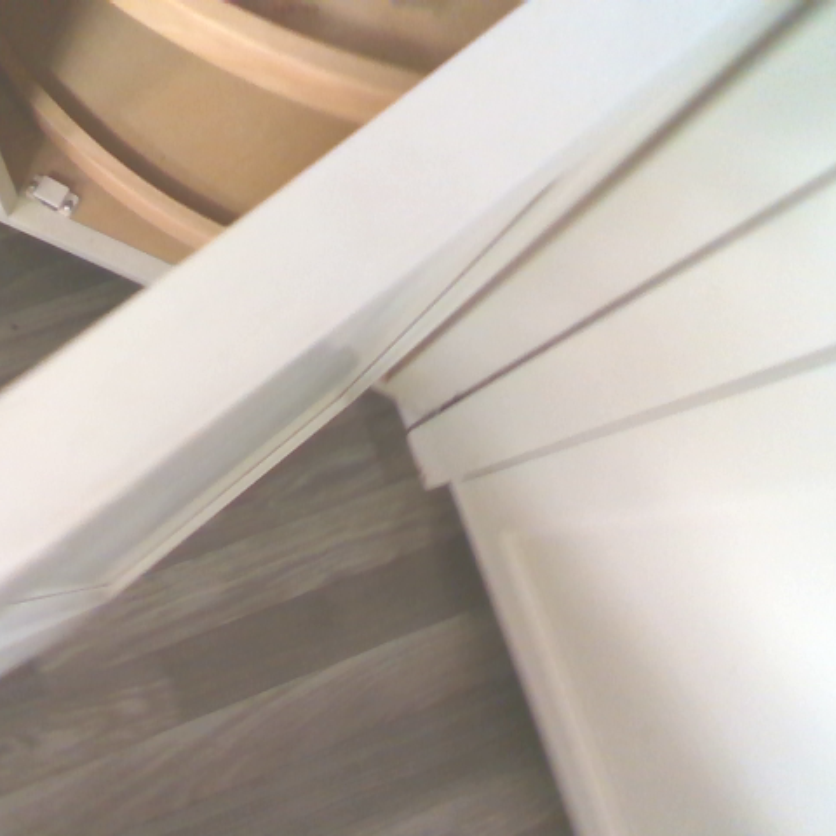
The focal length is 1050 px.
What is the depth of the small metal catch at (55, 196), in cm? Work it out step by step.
Actual size ≈ 3.7 cm
Opposite edges: (31, 183), (74, 206)
Size in the image = sqrt((74 - 31)^2 + (206 - 183)^2) = 49 px
Distance = focal length * actual size / size in the image = 1050 * 3.7 / 49 = 79.3 cm
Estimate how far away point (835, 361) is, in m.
0.398
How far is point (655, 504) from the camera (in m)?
0.568
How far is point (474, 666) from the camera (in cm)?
92.8
